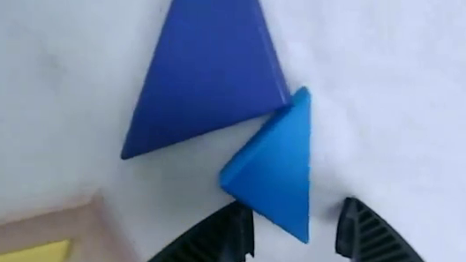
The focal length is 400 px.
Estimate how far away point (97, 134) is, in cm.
11.8
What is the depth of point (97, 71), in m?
0.11
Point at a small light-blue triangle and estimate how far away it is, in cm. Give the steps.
Pixel: (276, 168)
Edge pixels: (225, 164), (310, 165)
Size in the image = sqrt((310 - 225)^2 + (165 - 164)^2) = 85 px
Actual size: about 2.5 cm
Depth = focal length * actual size / size in the image = 400 * 2.5 / 85 = 11.8 cm
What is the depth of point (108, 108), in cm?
11.4
